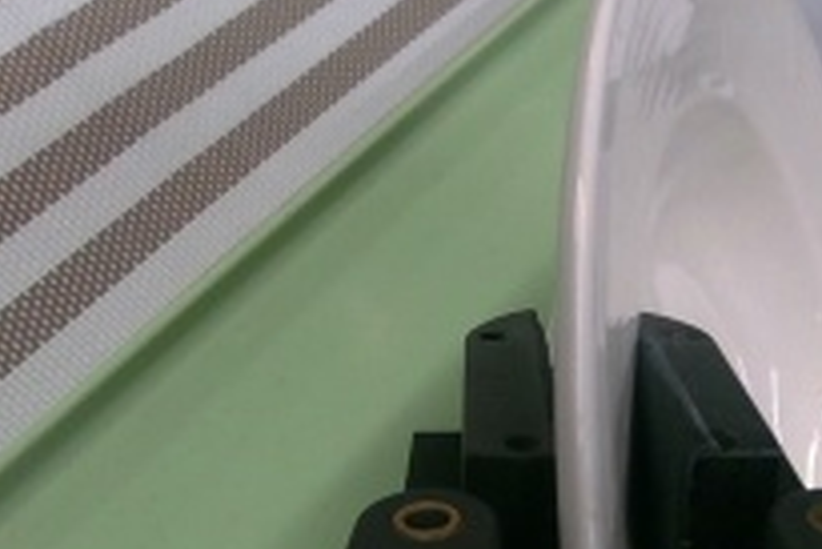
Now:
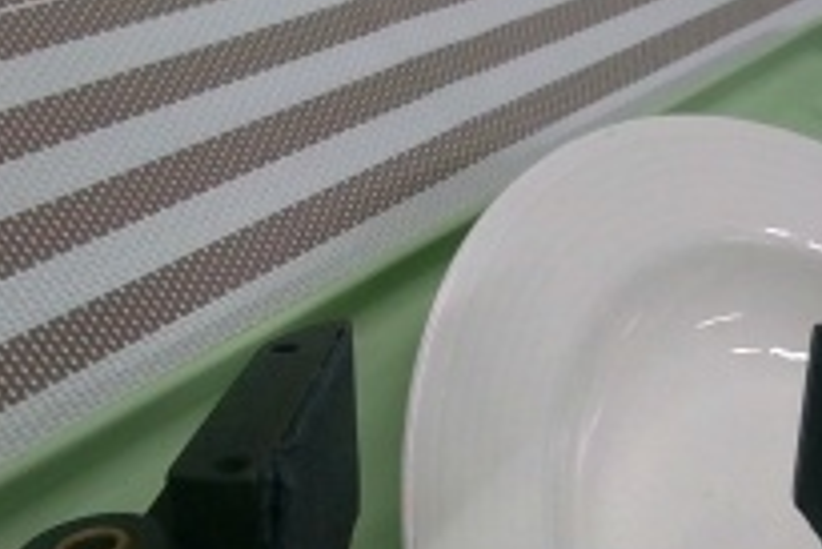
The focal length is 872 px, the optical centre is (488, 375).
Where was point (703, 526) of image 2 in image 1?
out of view
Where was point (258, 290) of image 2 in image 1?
out of view
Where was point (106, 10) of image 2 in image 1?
out of view
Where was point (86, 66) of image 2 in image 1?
out of view
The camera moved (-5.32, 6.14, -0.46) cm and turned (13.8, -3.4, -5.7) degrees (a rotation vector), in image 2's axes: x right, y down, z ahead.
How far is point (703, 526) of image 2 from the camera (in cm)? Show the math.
Same point in image 1: out of view, so can't triangulate
Depth ≈ 19.9 cm
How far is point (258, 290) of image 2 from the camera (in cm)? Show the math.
Same point in image 1: out of view, so can't triangulate
Depth ≈ 18.3 cm
